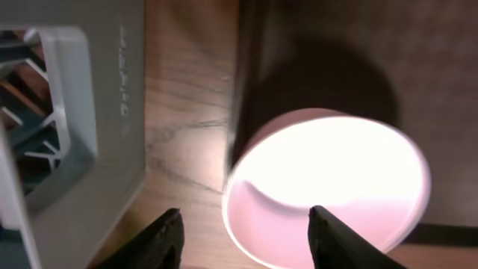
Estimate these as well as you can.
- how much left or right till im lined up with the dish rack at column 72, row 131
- Should be 7.4 cm to the left.
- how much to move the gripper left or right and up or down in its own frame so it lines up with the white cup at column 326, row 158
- Move 6.4 cm to the right and 2.2 cm down.
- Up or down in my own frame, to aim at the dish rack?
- Needs to go up.
